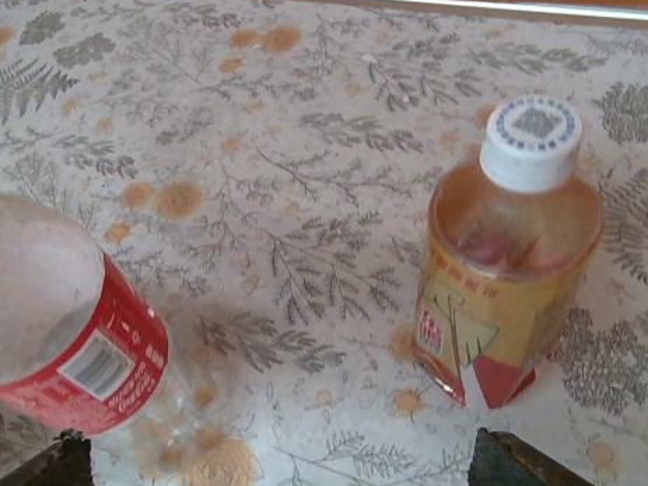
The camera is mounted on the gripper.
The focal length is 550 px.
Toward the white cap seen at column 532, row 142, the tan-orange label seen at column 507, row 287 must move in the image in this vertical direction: up.
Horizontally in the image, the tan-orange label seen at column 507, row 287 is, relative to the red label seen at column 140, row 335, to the right.
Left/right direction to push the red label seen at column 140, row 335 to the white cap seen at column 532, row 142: right.
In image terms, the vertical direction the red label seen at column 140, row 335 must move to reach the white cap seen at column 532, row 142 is up.
